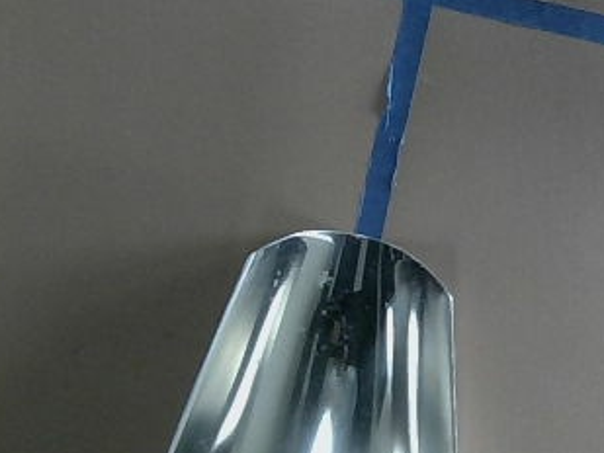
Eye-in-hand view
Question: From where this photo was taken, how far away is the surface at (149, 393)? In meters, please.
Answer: 0.333 metres

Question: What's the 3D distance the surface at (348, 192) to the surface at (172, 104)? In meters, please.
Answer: 0.069 metres

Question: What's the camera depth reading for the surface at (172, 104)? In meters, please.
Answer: 0.330 metres

